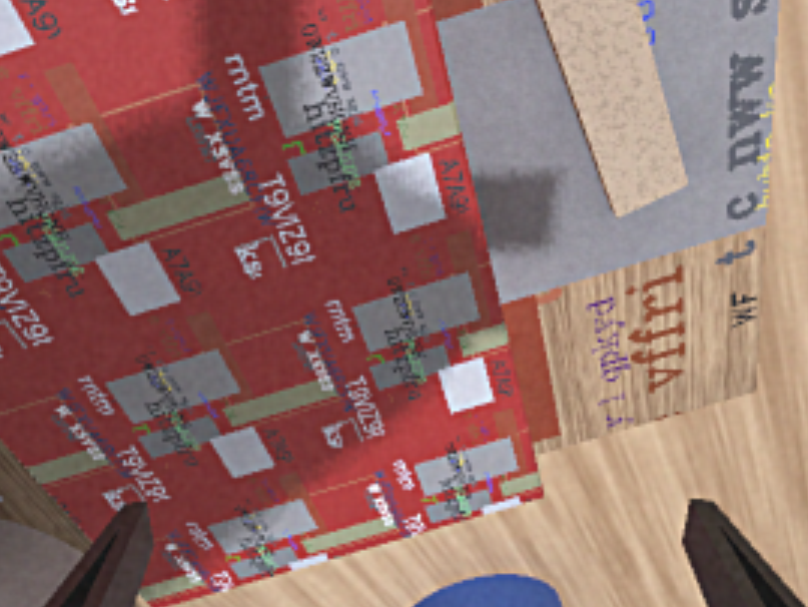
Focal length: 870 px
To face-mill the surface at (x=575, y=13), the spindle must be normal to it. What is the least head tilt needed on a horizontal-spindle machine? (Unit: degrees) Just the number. 90
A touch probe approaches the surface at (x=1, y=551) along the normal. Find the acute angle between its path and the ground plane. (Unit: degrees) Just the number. 8
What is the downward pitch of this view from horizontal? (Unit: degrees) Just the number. 50
